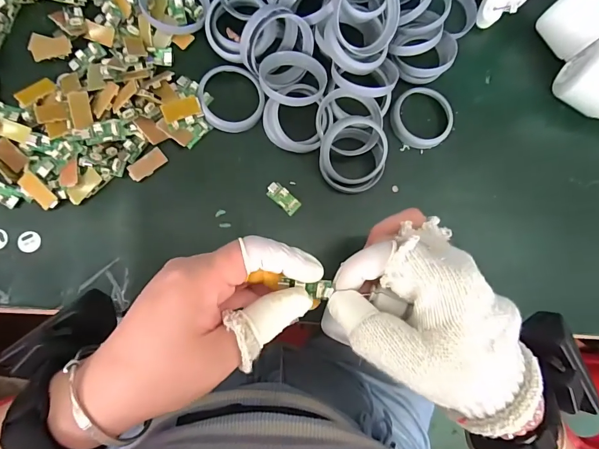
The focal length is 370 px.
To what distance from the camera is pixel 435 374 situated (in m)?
0.20

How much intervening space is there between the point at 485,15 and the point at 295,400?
419 millimetres

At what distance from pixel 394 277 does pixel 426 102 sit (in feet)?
0.75

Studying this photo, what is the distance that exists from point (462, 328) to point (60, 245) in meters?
0.31

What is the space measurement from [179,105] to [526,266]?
1.275ft

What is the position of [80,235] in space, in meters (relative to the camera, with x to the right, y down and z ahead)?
(-0.183, 0.009, 0.312)

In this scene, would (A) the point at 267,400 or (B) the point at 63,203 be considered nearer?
(B) the point at 63,203

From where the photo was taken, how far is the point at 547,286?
0.39 metres

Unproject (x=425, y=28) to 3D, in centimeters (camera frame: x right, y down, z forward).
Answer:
(11.9, -18.5, 35.2)

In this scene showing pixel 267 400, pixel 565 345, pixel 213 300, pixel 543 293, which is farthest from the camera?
pixel 543 293

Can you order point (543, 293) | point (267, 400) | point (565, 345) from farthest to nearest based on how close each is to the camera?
point (543, 293) > point (267, 400) > point (565, 345)

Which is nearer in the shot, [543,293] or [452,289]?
[452,289]

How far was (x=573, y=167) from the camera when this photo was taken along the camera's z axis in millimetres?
375

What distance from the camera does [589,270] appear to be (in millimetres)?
372

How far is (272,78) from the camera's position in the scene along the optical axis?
13.43 inches

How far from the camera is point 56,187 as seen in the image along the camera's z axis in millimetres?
311

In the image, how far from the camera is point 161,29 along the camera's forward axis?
333 mm

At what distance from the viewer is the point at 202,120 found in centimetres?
33.2

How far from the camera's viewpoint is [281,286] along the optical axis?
22.4 centimetres

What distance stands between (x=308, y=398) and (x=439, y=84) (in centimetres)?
33.9

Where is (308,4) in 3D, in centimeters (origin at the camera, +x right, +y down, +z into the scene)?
(0.9, -21.3, 36.1)
